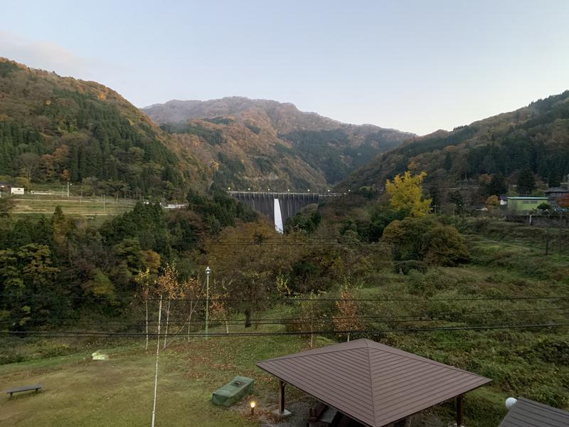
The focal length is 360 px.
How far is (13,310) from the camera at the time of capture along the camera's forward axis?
2538 centimetres

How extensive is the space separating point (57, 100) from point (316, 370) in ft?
263

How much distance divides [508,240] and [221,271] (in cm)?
2445

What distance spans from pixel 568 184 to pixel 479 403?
135ft

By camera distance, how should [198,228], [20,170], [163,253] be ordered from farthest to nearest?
1. [20,170]
2. [198,228]
3. [163,253]

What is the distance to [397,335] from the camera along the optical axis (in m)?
14.3

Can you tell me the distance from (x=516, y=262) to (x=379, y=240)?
12.2m

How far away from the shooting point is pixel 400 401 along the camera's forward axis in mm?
6996

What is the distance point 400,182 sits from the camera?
4106 cm

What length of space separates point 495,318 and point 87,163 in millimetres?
57732

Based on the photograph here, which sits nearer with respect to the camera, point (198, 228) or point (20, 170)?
point (198, 228)

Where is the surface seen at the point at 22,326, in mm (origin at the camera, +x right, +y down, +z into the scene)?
(-18621, 8010, 25297)

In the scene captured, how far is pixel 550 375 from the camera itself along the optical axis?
11.5 metres

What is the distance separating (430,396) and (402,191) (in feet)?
116

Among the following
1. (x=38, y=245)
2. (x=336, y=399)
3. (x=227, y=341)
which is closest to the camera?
(x=336, y=399)

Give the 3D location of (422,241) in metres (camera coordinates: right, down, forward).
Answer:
(11.37, 2.31, 29.27)

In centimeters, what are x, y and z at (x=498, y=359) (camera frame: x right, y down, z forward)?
(753, 513, 1251)

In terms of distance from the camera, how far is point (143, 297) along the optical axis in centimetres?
2322

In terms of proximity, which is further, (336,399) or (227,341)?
(227,341)

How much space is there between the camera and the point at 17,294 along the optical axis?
25.9 meters

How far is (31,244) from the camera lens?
89.2 feet

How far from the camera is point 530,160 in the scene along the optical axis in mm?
52969

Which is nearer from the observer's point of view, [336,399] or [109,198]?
[336,399]
